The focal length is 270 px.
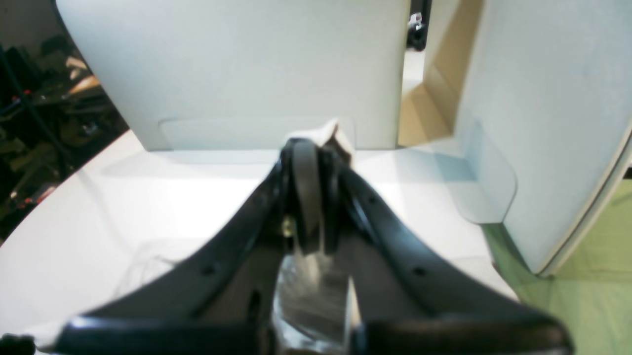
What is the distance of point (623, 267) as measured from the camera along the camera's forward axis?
390mm

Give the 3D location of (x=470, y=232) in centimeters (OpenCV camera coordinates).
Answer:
(26.9, 9.6, 47.3)

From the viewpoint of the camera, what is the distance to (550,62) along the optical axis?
333 mm

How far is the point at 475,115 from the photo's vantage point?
0.551 metres

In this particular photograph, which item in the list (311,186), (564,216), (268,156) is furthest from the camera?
(268,156)

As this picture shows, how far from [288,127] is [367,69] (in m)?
0.234

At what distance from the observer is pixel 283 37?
53.1cm

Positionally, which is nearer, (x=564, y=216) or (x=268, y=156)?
(x=564, y=216)

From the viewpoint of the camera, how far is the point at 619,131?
25.3 centimetres

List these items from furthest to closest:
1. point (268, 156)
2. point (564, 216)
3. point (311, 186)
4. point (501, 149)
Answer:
point (268, 156)
point (501, 149)
point (564, 216)
point (311, 186)

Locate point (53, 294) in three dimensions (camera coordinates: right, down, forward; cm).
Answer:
(-46.1, 20.5, 46.6)

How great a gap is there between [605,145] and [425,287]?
350 mm

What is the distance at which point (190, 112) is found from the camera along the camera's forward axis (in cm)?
68.8

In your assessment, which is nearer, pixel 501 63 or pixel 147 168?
pixel 501 63

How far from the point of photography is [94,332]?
3.7cm

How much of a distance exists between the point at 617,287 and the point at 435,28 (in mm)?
699

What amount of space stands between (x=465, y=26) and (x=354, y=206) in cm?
65.3

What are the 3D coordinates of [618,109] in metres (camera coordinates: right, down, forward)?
(0.287, -0.065, 0.252)

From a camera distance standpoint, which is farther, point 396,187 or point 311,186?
point 396,187

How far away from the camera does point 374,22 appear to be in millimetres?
491

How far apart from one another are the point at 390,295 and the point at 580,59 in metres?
0.385

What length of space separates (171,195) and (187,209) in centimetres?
7.7

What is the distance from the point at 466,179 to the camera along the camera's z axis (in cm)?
57.1
